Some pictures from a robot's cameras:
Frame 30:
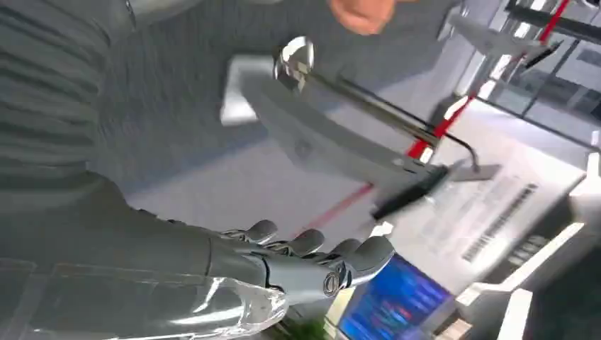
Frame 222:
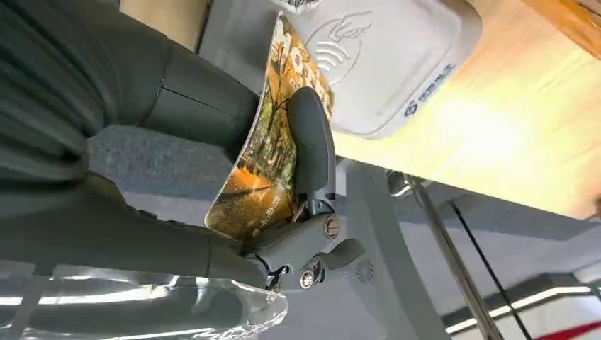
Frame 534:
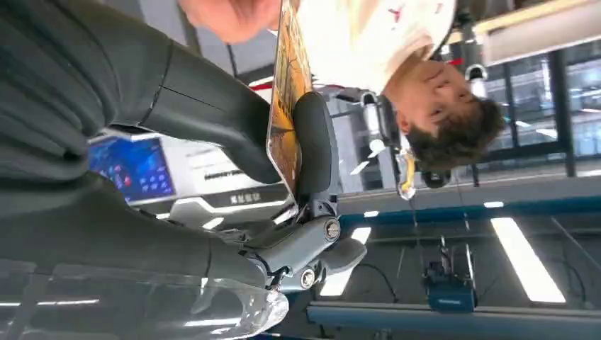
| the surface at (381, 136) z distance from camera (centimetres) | 188 |
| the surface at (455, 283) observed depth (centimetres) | 182 |
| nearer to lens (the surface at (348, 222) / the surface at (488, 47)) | surface at (488, 47) |
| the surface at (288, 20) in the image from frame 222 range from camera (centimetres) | 12 |
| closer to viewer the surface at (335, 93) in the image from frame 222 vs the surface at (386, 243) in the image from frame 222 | surface at (335, 93) in the image from frame 222 |
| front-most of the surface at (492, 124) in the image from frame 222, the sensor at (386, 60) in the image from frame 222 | sensor at (386, 60) in the image from frame 222 |
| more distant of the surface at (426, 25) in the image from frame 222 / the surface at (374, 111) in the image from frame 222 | surface at (374, 111) in the image from frame 222 |
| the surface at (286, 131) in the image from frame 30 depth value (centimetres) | 133 |
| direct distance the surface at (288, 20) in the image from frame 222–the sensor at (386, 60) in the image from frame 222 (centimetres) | 5 |
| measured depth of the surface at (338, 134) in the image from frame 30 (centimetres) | 123 |
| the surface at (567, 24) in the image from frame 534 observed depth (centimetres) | 228 |
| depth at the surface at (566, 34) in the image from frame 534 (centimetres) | 230 |
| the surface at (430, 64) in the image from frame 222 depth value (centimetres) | 15 |
